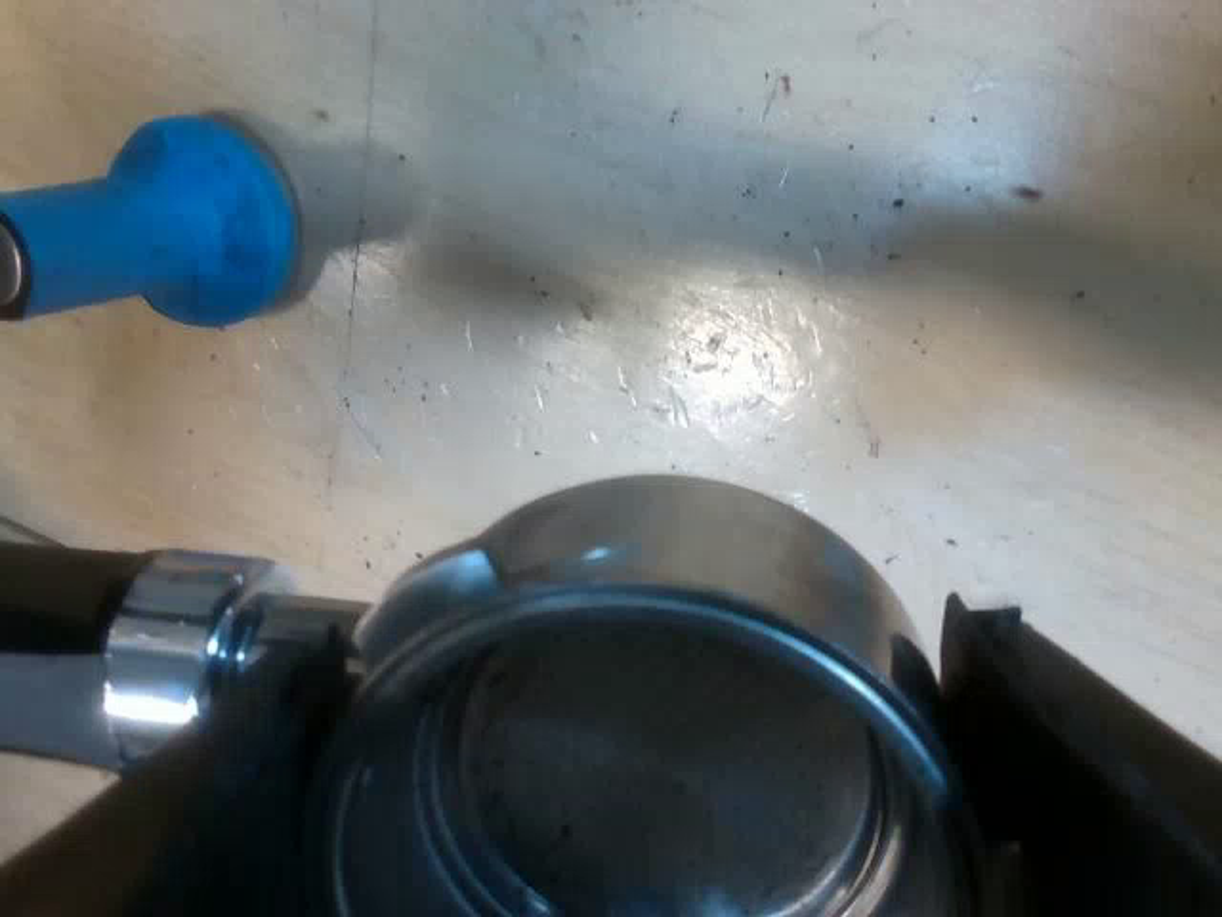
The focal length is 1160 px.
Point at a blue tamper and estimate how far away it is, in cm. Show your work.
Pixel: (182, 220)
Endpoints: (149, 123), (149, 304)
Size in the image = 304 - 123 = 181 px
Actual size ≈ 4.1 cm
Depth = focal length · actual size / size in the image = 1160 · 4.1 / 181 = 26.3 cm
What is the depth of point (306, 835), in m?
0.11
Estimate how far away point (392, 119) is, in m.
0.27
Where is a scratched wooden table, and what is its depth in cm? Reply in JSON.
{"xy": [764, 287], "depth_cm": 24.9}
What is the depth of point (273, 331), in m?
0.30
